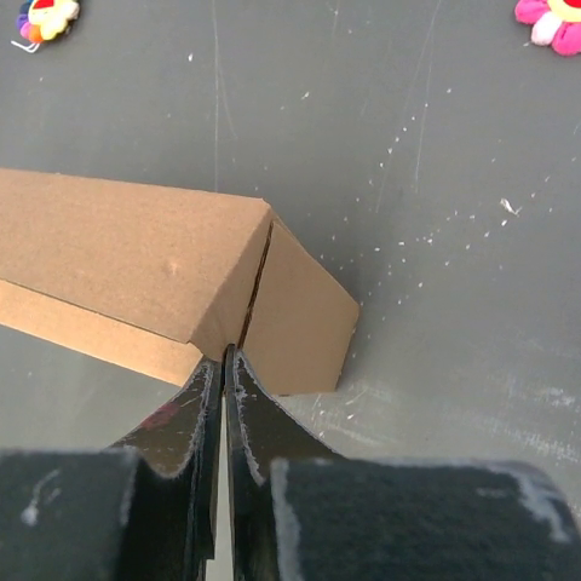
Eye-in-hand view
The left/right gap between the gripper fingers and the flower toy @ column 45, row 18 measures 0.176 m left.
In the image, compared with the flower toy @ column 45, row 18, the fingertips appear lower.
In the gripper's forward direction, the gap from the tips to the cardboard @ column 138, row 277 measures 0.013 m.
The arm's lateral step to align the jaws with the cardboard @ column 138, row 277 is 0.025 m left.
